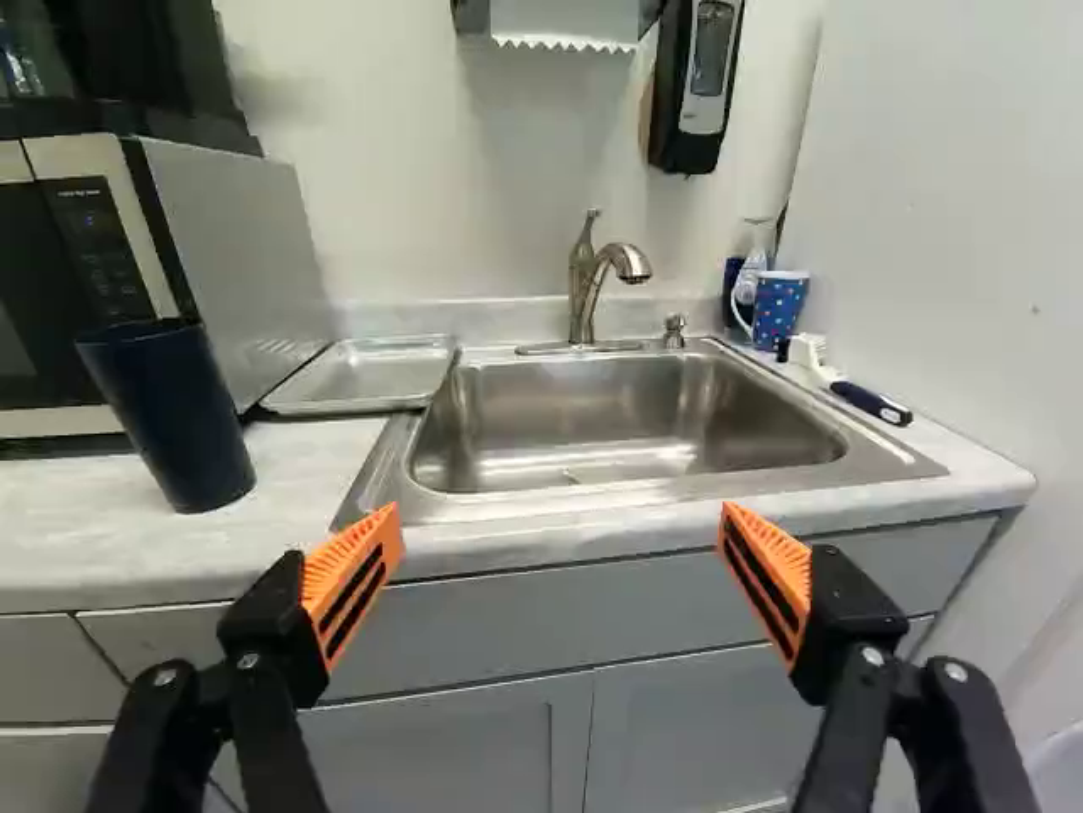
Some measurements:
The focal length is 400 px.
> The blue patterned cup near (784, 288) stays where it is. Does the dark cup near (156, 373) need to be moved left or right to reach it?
right
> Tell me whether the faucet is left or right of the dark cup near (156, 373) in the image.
right
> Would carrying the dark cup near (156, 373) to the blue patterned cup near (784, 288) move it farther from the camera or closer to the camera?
farther
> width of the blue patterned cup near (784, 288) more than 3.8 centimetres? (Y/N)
Y
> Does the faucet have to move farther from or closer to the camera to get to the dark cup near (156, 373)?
closer
